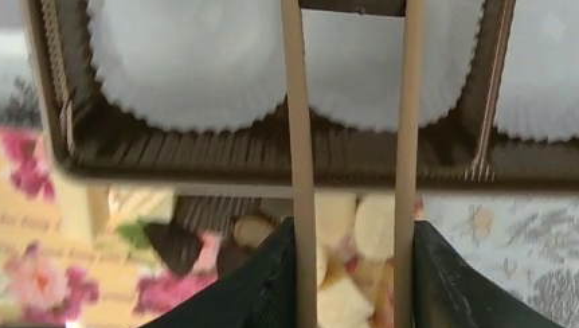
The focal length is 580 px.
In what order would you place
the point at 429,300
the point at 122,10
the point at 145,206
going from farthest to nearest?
the point at 145,206 > the point at 122,10 > the point at 429,300

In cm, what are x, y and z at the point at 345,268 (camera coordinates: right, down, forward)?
(2.9, 5.2, 28.9)

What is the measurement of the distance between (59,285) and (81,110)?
117mm

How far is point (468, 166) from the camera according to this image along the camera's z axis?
222 mm

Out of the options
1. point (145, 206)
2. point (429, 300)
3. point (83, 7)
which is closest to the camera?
point (429, 300)

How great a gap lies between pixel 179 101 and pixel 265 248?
0.145 metres

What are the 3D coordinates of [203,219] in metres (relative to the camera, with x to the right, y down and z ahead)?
(-0.037, 0.025, 0.268)

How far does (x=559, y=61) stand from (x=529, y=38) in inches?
0.73

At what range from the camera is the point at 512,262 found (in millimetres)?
302

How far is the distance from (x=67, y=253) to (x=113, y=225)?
27mm

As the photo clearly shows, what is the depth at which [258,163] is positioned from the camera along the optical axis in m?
0.228

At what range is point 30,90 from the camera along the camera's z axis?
0.862 ft

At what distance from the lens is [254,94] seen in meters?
0.251

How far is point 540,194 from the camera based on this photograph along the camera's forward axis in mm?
218

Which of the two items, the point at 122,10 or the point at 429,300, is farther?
the point at 122,10

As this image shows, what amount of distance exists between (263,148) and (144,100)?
5.4 centimetres

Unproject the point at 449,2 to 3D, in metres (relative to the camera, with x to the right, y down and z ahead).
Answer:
(0.062, -0.062, 0.217)

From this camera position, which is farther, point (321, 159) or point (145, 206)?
point (145, 206)

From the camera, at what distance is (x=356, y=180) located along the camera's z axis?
21.9 cm

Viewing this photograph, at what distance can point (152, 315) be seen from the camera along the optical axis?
0.309 meters

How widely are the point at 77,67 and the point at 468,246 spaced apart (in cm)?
20.3

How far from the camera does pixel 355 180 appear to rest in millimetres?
219

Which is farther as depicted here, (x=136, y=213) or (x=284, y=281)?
(x=136, y=213)
